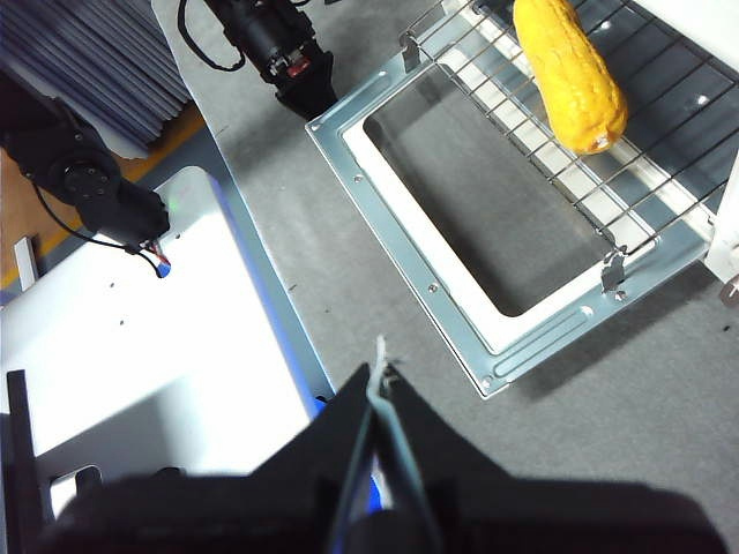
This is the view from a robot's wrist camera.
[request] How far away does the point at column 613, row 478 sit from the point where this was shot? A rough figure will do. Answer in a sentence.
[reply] The depth of the point at column 613, row 478 is 33 cm.
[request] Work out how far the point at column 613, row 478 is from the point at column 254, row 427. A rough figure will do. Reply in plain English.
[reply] Straight-line distance, the point at column 613, row 478 to the point at column 254, row 427: 28 cm.
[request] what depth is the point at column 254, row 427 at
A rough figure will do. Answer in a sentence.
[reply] The camera is separated from the point at column 254, row 427 by 44 cm.
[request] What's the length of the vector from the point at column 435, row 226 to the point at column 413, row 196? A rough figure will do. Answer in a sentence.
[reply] Between the point at column 435, row 226 and the point at column 413, row 196, the distance is 4 cm.
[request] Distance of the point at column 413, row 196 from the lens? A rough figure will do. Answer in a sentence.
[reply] From where the picture was taken, the point at column 413, row 196 is about 45 cm away.
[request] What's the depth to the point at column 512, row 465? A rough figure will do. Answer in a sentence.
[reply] Relative to the camera, the point at column 512, row 465 sits at a depth of 35 cm.
